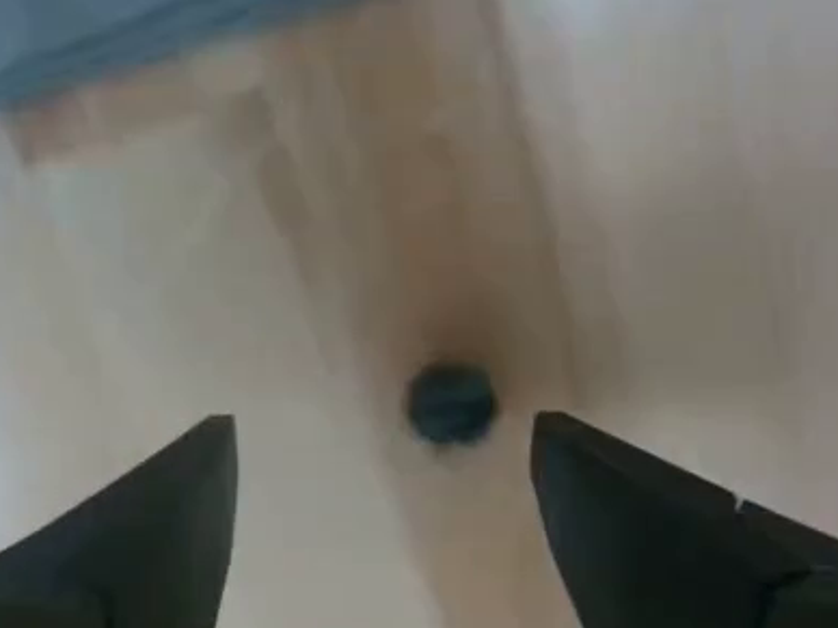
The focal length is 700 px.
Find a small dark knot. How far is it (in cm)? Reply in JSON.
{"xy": [448, 402], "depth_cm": 12.0}
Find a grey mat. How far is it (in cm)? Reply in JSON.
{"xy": [61, 16], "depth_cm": 10.4}
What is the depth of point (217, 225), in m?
0.117
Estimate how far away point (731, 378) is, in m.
0.112
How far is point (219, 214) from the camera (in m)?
0.116
